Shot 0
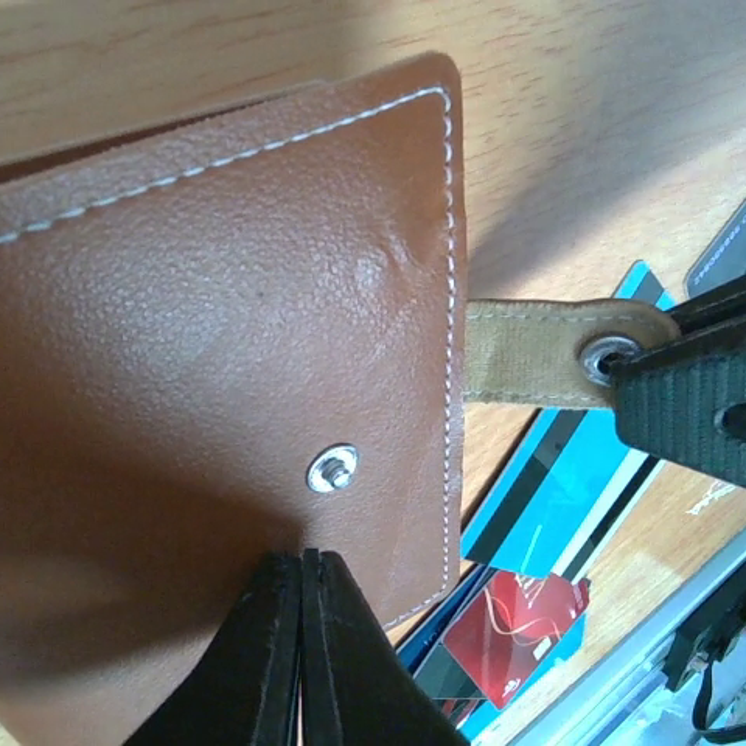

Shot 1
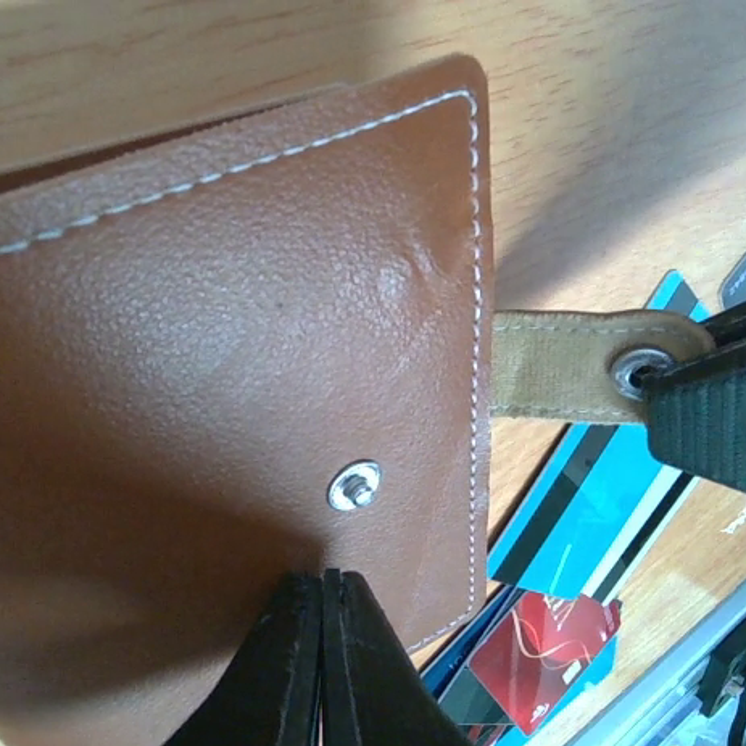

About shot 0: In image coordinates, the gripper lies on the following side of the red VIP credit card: left.
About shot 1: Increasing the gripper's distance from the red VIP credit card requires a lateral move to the left.
